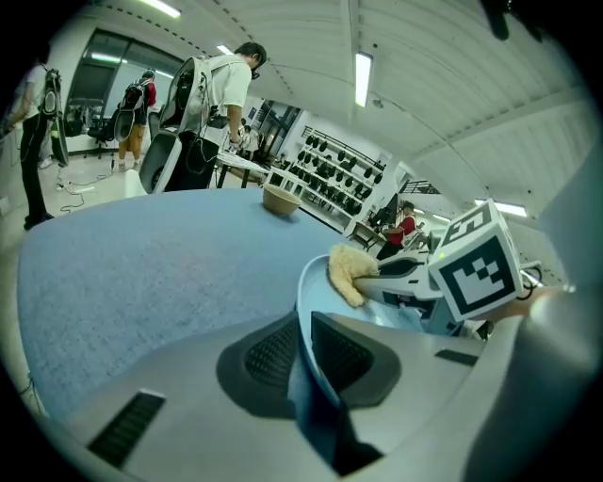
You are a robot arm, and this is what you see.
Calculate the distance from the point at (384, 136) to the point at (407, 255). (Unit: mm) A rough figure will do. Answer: 3978 millimeters
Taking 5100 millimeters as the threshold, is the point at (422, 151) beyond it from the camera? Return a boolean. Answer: False
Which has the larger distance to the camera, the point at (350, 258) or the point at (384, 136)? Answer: The point at (384, 136)
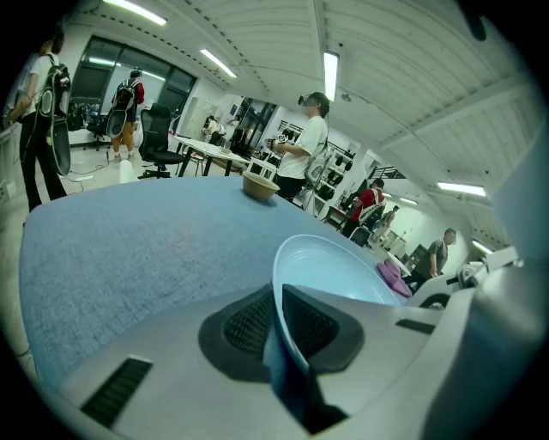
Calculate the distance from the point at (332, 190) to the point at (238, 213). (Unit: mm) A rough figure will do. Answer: 3165 millimeters
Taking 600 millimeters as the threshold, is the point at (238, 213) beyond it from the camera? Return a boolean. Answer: False
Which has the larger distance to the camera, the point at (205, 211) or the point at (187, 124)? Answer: The point at (187, 124)
